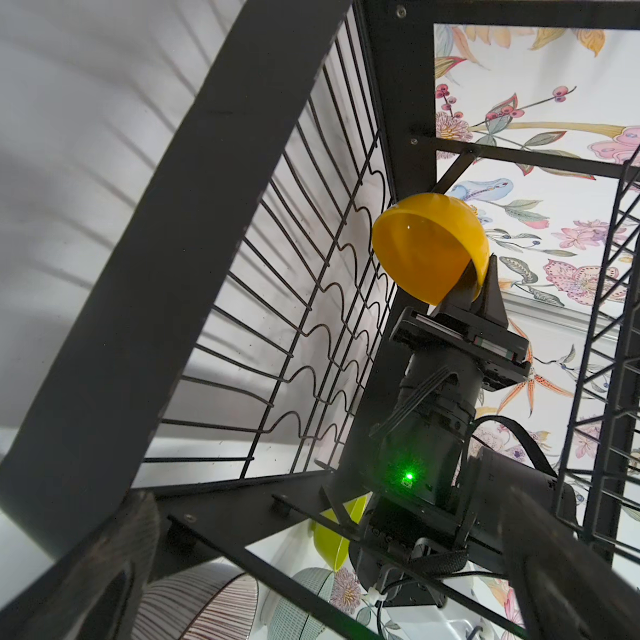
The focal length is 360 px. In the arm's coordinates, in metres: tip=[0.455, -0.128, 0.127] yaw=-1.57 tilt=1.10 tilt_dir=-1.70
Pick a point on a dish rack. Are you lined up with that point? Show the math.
Dish rack: at (133, 332)
Spot straight below the gripper: (54, 372)
Offset right in the image ≈ 0.006 m
Offset up in the image ≈ 0.030 m
Image right, in the arm's axes = (cos(yaw), sin(yaw)) = (cos(-1.57), sin(-1.57)) = (0.001, -1.000)
Image up, in the arm's axes = (-sin(yaw), cos(yaw)) = (1.000, 0.001)
Move = offset right × image right + offset up × image up = 0.006 × (0.001, -1.000) + 0.030 × (1.000, 0.001) = (0.030, -0.006) m
New position = tip + move = (0.455, -0.128) + (0.030, -0.006) = (0.485, -0.134) m
Distance to move = √(0.030² + (-0.006)²) = 0.031 m
Lined up (within 0.02 m)? 0.031 ≥ 0.02, so no
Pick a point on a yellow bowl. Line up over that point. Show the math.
Yellow bowl: at (427, 249)
Spot straight below the gripper: (54, 372)
Offset right in the image ≈ 0.262 m
Offset up in the image ≈ -0.040 m (as if seen from straight overhead; perspective puts the point's pixel above the landing spot)
Image right, in the arm's axes = (cos(yaw), sin(yaw)) = (cos(-1.57), sin(-1.57)) = (0.001, -1.000)
Image up, in the arm's axes = (-sin(yaw), cos(yaw)) = (1.000, 0.001)
Move = offset right × image right + offset up × image up = 0.262 × (0.001, -1.000) + (-0.040) × (1.000, 0.001) = (-0.040, -0.262) m
New position = tip + move = (0.455, -0.128) + (-0.040, -0.262) = (0.415, -0.390) m
Distance to move = √((-0.040)² + (-0.262)²) = 0.265 m
Lined up before moving (within 0.02 m)? 0.265 ≥ 0.02, so no
